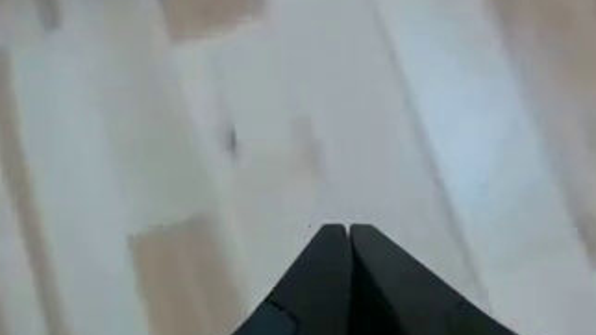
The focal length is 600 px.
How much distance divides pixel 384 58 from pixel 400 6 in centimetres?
2.4

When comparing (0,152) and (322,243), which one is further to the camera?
(0,152)

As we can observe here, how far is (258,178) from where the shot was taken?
25.5 cm

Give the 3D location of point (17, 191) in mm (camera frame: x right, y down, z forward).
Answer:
(-124, 11, 262)

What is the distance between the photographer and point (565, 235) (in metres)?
0.245

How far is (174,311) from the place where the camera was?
0.252 m

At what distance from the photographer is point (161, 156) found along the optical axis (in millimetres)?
259

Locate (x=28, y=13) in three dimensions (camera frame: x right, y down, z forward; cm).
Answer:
(-12.4, -7.1, 27.1)

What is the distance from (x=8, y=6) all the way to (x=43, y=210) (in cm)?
9.7

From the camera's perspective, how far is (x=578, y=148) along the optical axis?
0.814 ft

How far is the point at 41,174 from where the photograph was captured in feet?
0.860

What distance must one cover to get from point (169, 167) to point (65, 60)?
7.0cm

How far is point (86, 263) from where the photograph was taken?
25.7cm

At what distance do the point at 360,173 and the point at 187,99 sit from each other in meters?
0.081

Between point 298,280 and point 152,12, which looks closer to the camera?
point 298,280

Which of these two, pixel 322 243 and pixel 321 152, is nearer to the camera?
pixel 322 243

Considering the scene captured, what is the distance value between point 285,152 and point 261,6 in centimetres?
6.6

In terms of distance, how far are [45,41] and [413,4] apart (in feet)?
0.546

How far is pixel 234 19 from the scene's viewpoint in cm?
26.3

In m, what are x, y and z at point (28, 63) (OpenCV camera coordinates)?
(-0.123, -0.047, 0.268)

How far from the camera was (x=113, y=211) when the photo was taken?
0.846 feet
